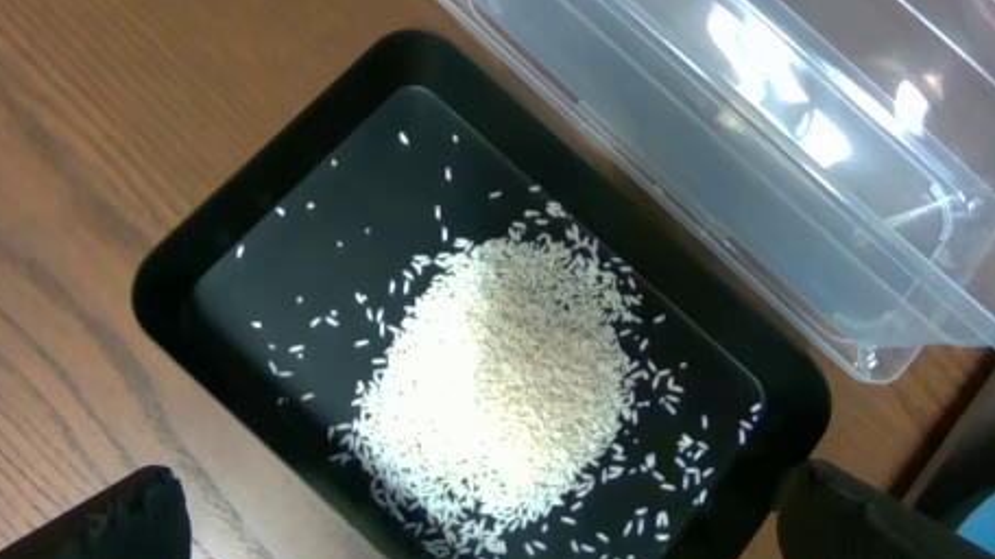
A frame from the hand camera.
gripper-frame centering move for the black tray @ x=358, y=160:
Left: 61 millimetres, then down: 44 millimetres.
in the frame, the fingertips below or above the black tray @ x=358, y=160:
Below.
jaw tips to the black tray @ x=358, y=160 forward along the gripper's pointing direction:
269 millimetres.
